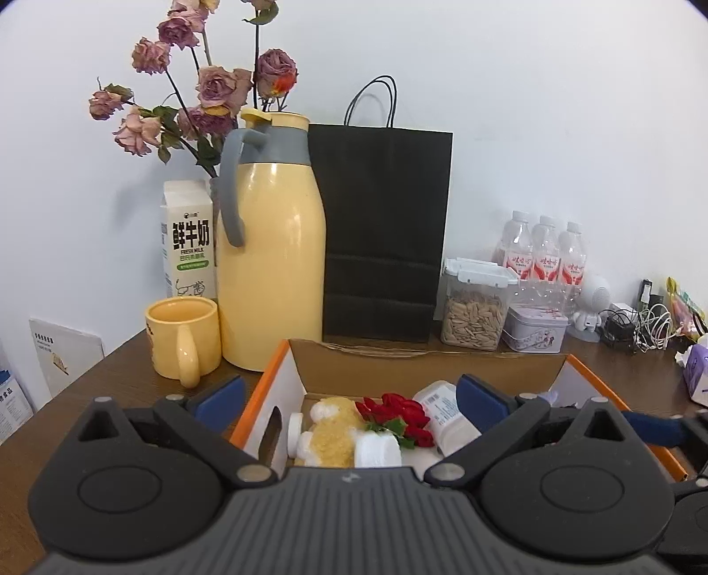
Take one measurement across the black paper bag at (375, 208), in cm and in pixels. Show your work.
Physical span ≈ 33.0 cm
Opposite edges: (368, 337), (381, 127)
Apparent span = √((381 - 368)² + (337 - 127)²) = 210 px
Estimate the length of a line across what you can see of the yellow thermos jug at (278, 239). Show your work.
Physical span ≈ 13.2 cm
Opposite edges: (217, 239), (325, 240)
Apparent span = √((325 - 217)² + (240 - 239)²) = 108 px
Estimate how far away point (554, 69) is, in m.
0.469
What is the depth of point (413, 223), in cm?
47.9
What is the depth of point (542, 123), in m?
0.511
